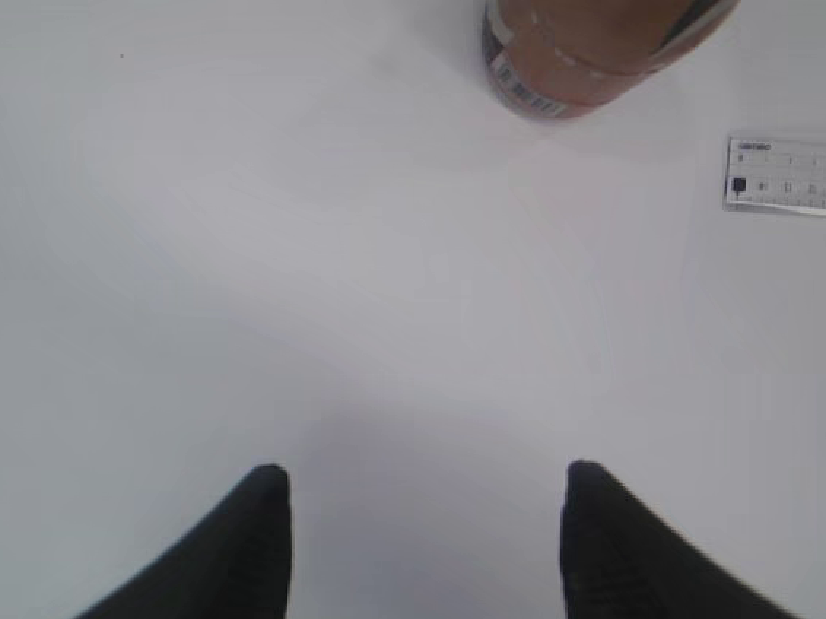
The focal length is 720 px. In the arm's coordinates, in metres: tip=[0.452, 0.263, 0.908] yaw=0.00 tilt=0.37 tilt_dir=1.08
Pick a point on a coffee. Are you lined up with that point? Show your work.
Coffee: at (591, 51)
Spot straight below the gripper: (353, 399)
Gap right in the picture ≈ 0.059 m
Gap up in the picture ≈ 0.103 m
Picture right, in the arm's axes = (cos(yaw), sin(yaw)) = (cos(0.00), sin(0.00)) = (1.000, 0.000)
Picture up, in the arm's axes = (-sin(yaw), cos(yaw)) = (0.000, 1.000)
Move = gap right × picture right + gap up × picture up = 0.059 × (1.000, 0.000) + 0.103 × (0.000, 1.000) = (0.059, 0.103) m
Target = tip + move = (0.452, 0.263) + (0.059, 0.103) = (0.511, 0.366) m
Length of the move = √(0.059² + 0.103²) = 0.119 m
Lined up (within 0.02 m)? 0.119 ≥ 0.02, so no
